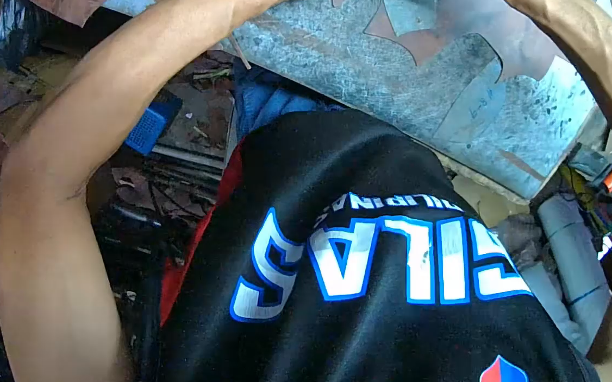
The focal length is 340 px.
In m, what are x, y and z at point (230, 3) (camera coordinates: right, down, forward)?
(-0.056, -0.134, 0.209)

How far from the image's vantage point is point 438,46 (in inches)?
14.26

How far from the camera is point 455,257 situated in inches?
8.69

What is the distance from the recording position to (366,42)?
36.0cm

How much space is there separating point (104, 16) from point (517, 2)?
44.1 cm

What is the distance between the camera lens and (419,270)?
0.219 metres

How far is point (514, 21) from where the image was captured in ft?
1.082

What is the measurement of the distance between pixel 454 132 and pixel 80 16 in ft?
1.733

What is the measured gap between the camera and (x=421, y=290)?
0.689 ft

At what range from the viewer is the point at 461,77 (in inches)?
15.33

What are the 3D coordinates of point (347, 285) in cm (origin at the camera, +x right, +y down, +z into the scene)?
(2.5, 5.7, 19.5)

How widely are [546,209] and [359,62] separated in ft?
6.234

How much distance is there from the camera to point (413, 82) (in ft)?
1.292

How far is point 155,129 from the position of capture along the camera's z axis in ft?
4.172

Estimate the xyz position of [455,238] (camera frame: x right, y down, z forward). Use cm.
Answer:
(10.8, 3.8, 22.7)
